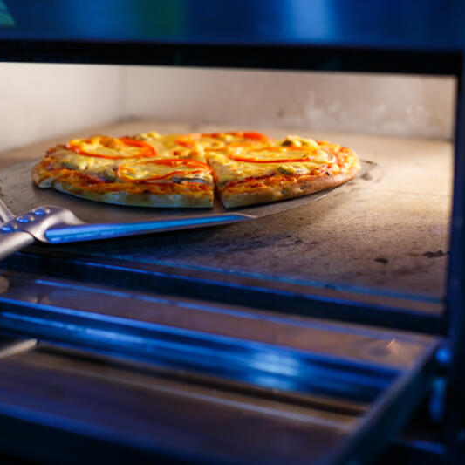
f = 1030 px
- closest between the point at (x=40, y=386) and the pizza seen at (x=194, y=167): the point at (x=40, y=386)
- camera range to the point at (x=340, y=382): 63.8cm
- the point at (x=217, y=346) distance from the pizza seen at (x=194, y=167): 30.6cm
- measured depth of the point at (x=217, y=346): 66.3cm
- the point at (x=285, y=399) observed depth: 63.9cm
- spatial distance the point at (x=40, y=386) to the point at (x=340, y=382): 18.6cm
